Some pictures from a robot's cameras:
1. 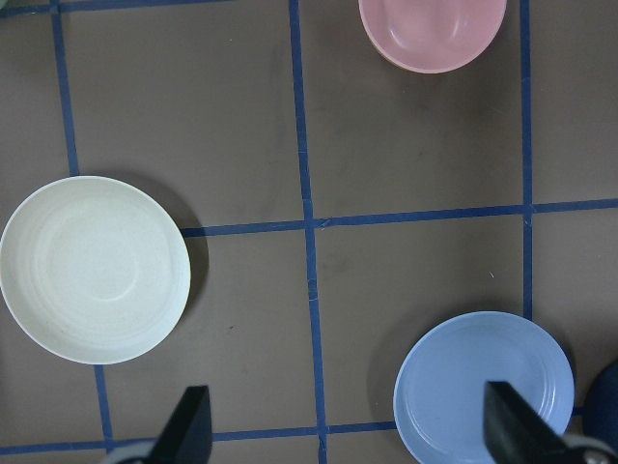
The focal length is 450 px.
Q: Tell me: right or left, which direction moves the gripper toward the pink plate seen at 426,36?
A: Right
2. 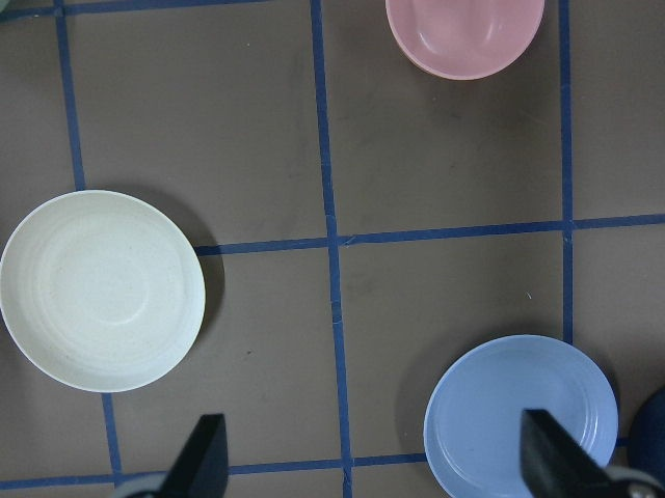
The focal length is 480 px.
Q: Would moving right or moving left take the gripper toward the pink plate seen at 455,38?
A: Right
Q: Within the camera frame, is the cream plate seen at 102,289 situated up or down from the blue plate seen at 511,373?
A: Up
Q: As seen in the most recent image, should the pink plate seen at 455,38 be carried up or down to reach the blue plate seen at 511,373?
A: Down
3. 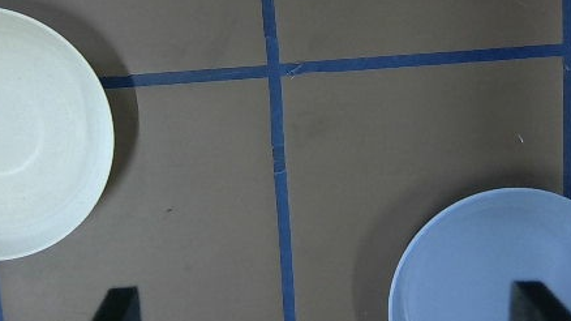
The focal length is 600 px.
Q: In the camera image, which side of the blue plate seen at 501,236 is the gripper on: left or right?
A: Left
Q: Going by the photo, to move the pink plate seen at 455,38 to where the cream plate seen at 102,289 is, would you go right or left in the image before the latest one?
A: Left
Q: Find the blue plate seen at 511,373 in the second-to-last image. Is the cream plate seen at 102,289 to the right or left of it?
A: Left
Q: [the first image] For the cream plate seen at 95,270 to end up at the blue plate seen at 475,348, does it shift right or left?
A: Right
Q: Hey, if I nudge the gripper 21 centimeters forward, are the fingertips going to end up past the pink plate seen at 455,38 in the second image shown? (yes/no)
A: No
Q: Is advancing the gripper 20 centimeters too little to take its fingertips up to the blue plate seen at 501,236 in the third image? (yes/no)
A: Yes
